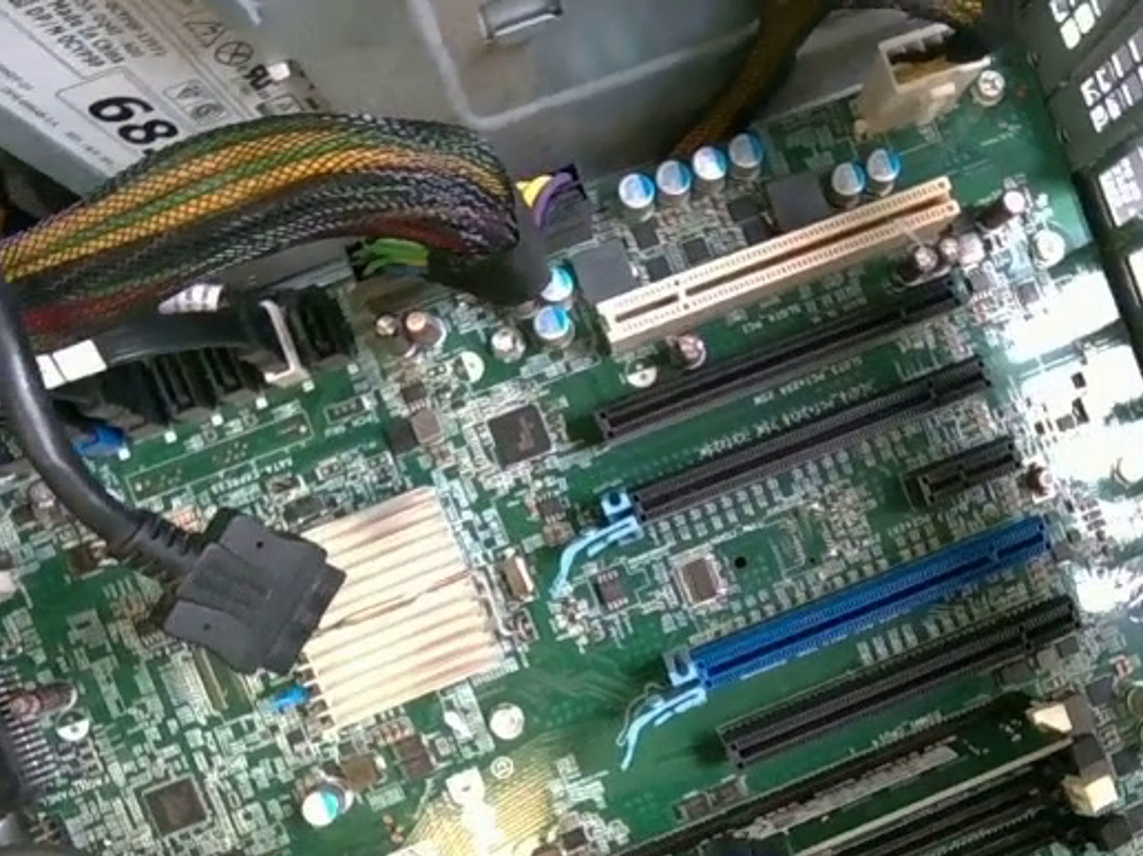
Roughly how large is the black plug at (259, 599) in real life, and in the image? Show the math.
Actual span: about 2.4 cm
Edges: (191, 560), (313, 631)
Span in the image = sqrt((313 - 191)^2 + (631 - 560)^2) = 141 px
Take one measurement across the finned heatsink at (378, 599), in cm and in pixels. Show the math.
Actual span: about 4.4 cm
Edges: (347, 517), (416, 697)
Span in the image = sqrt((416 - 347)^2 + (697 - 517)^2) = 193 px
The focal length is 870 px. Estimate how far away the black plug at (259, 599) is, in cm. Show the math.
Depth = focal length * actual span / span in the image = 870 * 2.4 / 141 = 14.8 cm
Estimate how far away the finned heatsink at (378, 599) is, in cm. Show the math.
Depth = focal length * actual span / span in the image = 870 * 4.4 / 193 = 19.8 cm
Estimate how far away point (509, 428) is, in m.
0.206
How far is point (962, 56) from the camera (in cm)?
17.1
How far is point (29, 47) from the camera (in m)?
0.116
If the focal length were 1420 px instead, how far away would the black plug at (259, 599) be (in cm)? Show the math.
Depth = focal length * actual span / span in the image = 1420 * 2.4 / 141 = 24.2 cm
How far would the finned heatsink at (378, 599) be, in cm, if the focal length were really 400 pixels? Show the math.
Depth = focal length * actual span / span in the image = 400 * 4.4 / 193 = 9.1 cm
